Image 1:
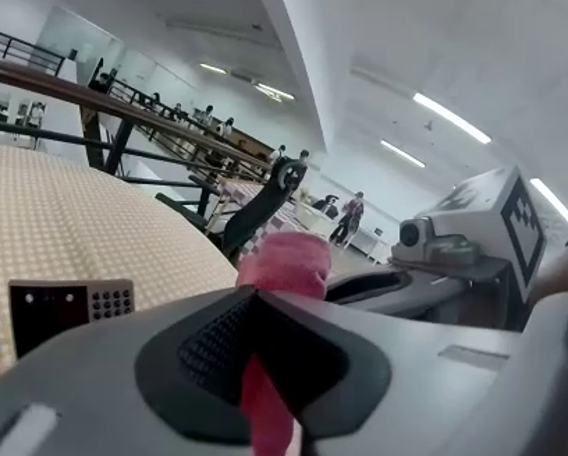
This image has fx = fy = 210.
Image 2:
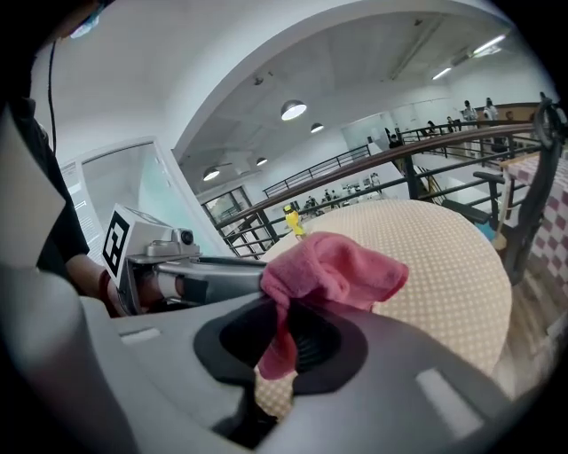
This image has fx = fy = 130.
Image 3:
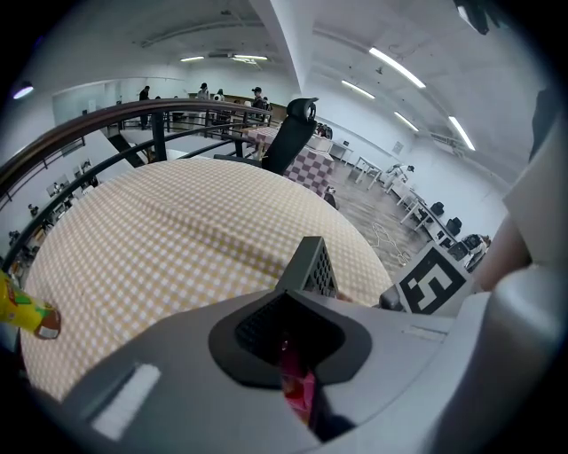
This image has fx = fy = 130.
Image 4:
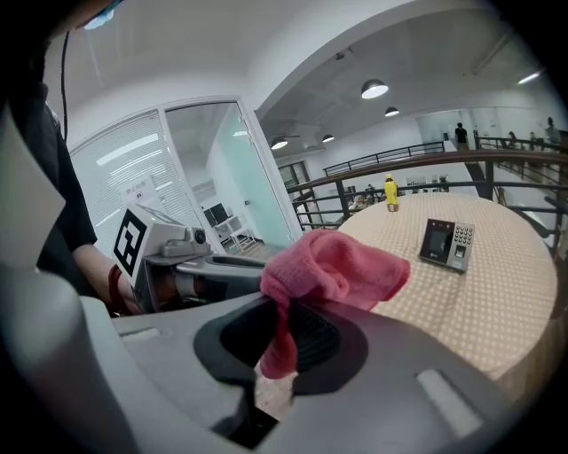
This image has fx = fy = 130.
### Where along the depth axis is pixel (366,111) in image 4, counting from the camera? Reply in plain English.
406 centimeters.

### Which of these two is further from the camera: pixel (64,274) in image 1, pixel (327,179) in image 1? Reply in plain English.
It would be pixel (327,179) in image 1.

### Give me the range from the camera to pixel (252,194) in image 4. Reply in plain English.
Looks like 230 centimeters.

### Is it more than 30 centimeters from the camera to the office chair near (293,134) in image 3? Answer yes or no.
yes

